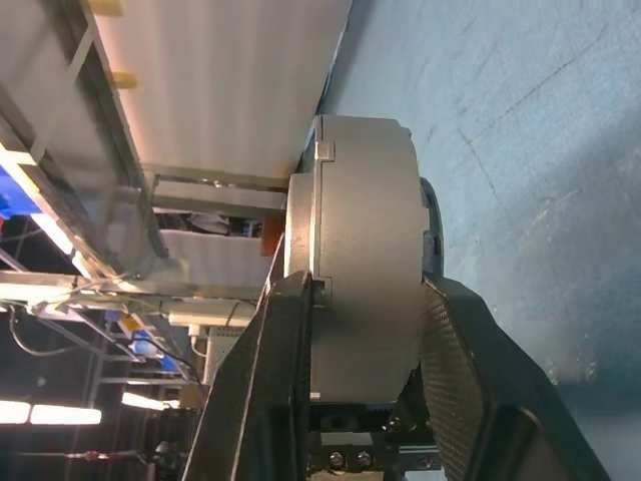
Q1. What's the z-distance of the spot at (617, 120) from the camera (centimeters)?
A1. Approximately 14.4 centimeters.

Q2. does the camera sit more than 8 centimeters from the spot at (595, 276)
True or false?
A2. True

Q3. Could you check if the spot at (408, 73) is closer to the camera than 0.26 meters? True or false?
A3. False

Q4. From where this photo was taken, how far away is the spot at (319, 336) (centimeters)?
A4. It's roughly 9.2 centimeters from the lens.

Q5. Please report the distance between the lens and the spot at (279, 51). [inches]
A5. Around 31.4 inches.

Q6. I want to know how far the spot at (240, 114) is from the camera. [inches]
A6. I'd estimate 36.9 inches.

